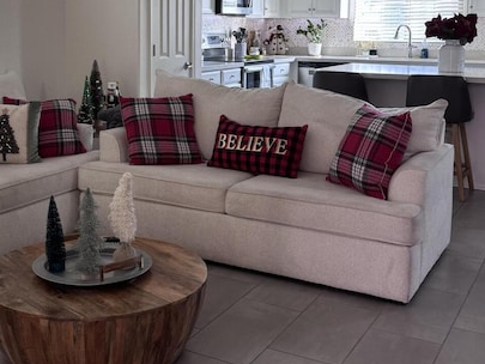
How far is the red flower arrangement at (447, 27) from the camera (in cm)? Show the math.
Endpoints: (425, 28), (477, 29)
True size ≈ 38.9 cm
Size in pixels = √((477 - 425)² + (29 - 28)²) = 52 px
Focal length ≈ 700 px
Distance from the camera = focal length × true size / size in pixels = 700 × 38.9 / 52 = 523.7 cm
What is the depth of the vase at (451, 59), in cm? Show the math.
Endpoints: (451, 40), (451, 75)
True size ≈ 26.6 cm
Size in pixels = 75 - 40 = 35 px
Distance from the camera = focal length × true size / size in pixels = 700 × 26.6 / 35 = 532.0 cm
